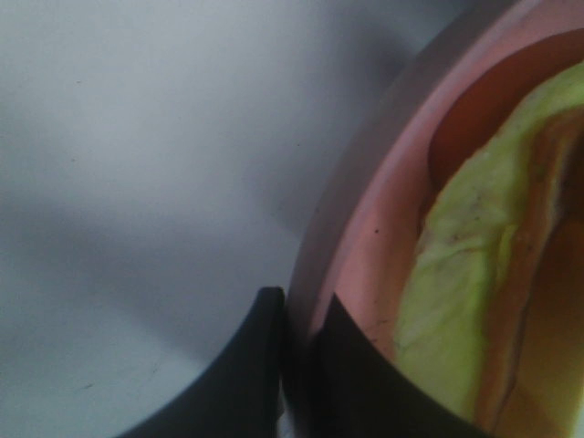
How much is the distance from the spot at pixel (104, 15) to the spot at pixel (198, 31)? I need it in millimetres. 36
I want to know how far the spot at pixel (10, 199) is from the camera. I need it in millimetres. 176
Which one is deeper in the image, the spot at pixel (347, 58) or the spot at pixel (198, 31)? spot at pixel (347, 58)
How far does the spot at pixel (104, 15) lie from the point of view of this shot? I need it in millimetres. 170
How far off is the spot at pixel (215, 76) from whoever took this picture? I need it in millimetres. 199
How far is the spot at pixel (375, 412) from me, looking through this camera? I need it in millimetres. 65
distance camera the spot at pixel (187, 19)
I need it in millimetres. 185
